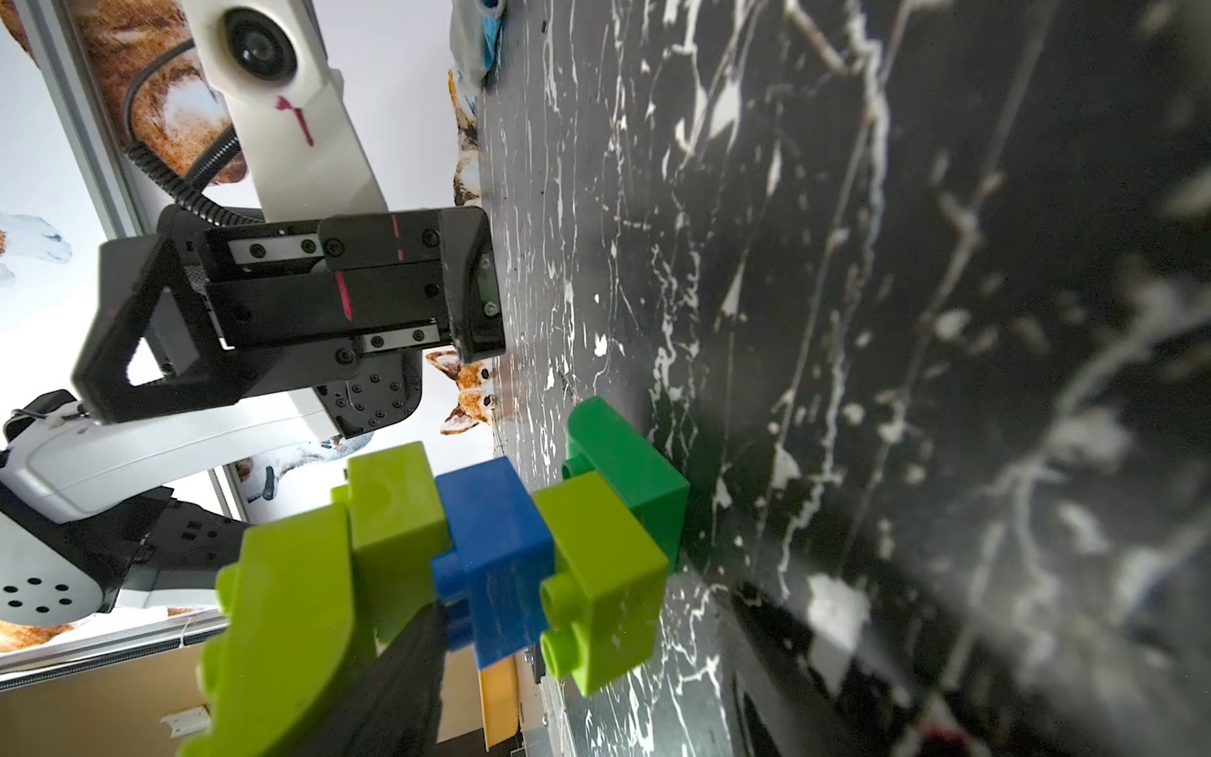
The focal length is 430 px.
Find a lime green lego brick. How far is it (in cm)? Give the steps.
Location: (397, 516)
Edge pixels: (375, 452), (416, 612)
Size in pixels = sqrt((416 - 375)^2 + (612 - 452)^2) = 165 px
Physical size ≈ 3.4 cm
Depth = focal length * physical size / size in pixels = 430 * 3.4 / 165 = 8.9 cm
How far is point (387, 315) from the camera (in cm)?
19.0
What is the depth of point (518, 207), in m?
0.25
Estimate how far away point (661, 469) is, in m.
0.10
